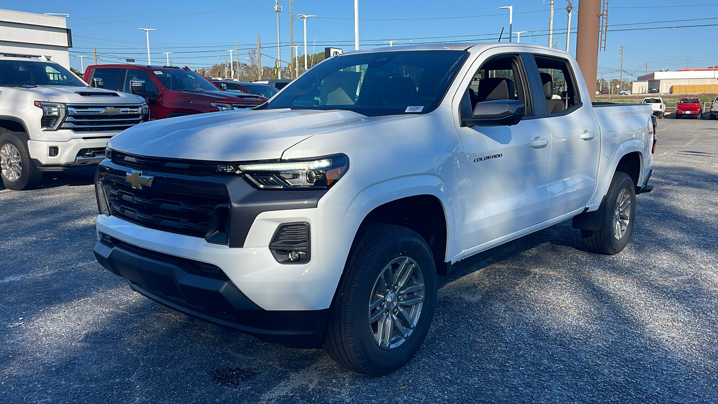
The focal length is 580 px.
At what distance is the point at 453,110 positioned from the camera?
353 cm

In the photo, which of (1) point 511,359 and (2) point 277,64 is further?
(2) point 277,64

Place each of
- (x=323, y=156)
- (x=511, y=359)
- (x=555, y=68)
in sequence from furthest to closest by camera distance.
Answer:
(x=555, y=68) → (x=511, y=359) → (x=323, y=156)

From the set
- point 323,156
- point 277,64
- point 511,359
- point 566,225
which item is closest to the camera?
point 323,156

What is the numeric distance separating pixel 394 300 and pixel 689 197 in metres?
7.36

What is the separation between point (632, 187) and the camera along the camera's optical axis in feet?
18.2

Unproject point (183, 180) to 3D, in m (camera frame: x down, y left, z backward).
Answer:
(-0.10, 0.84, -2.77)

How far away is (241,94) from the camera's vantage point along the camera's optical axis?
11.9 meters

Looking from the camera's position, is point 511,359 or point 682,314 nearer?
point 511,359

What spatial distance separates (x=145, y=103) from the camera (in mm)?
9695

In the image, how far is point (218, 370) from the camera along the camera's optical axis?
318 cm

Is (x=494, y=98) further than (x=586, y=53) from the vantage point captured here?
No

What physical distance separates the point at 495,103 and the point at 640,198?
246 inches

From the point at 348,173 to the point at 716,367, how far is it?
2375 mm

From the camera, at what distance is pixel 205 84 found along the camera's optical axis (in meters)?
12.0

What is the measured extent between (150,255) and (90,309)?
4.75 feet

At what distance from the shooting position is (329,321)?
283cm

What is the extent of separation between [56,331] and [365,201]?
231 cm

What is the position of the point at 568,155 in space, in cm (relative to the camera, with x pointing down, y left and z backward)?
(-37, -165, -452)

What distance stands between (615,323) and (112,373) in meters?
3.15

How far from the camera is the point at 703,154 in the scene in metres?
15.8

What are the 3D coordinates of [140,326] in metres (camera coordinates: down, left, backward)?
(0.81, 1.42, -3.74)

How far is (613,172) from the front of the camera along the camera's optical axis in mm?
5180
